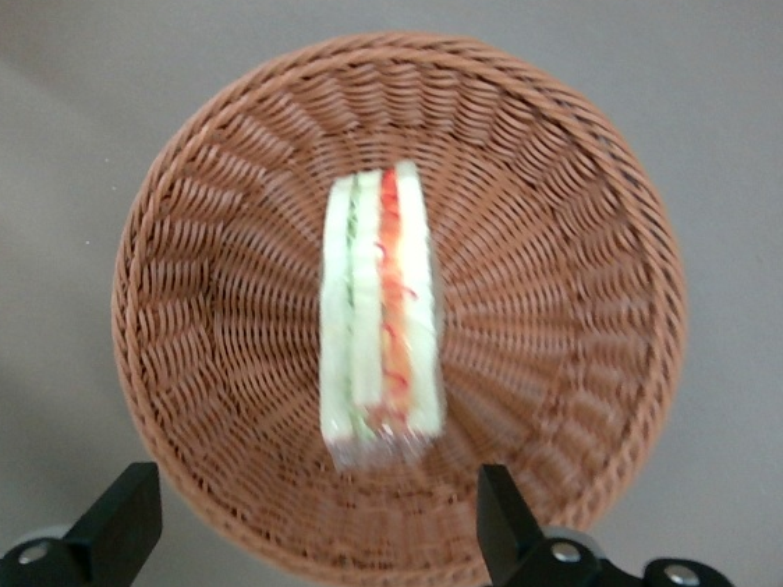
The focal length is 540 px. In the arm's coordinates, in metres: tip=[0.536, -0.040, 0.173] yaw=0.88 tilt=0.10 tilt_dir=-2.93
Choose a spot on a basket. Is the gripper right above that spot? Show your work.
Basket: at (562, 269)
Going straight down, the gripper lands at: (338, 426)
Offset right in the image ≈ 0.114 m
Offset up in the image ≈ 0.052 m
Image right, in the arm's axes = (cos(yaw), sin(yaw)) = (cos(0.88), sin(0.88)) = (0.637, 0.771)
Image up, in the arm's axes = (-sin(yaw), cos(yaw)) = (-0.771, 0.637)
Move = offset right * image right + offset up * image up = 0.114 * (0.637, 0.771) + 0.052 * (-0.771, 0.637) = (0.033, 0.121) m
New position = tip + move = (0.536, -0.040) + (0.033, 0.121) = (0.569, 0.081) m
Length of the move = sqrt(0.033^2 + 0.121^2) = 0.125 m
Lined up (within 0.02 m)? 0.125 >= 0.02, so no
